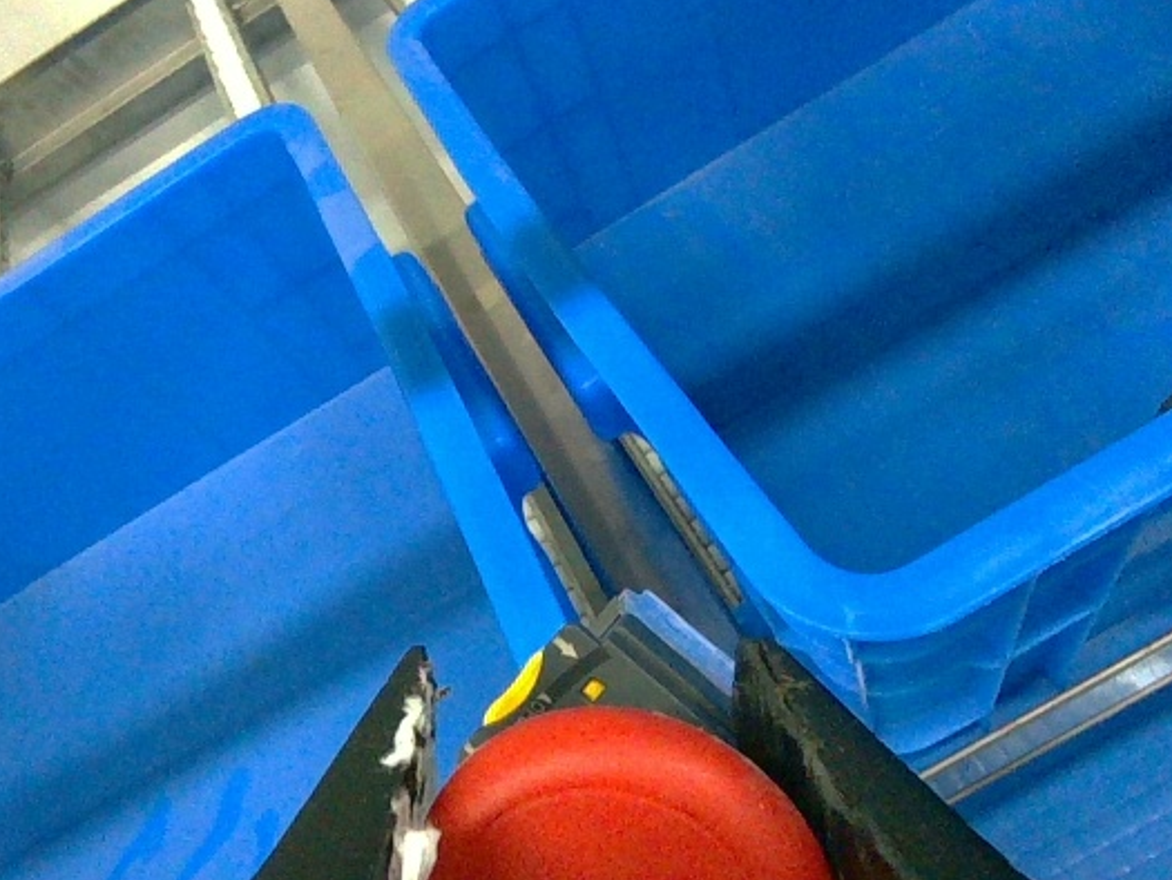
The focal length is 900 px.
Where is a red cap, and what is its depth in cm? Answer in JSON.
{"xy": [621, 854], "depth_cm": 7.3}
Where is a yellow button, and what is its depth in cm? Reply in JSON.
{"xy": [523, 686], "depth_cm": 10.5}
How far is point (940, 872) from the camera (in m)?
0.07
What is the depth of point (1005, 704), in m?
0.29
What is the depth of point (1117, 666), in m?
0.29
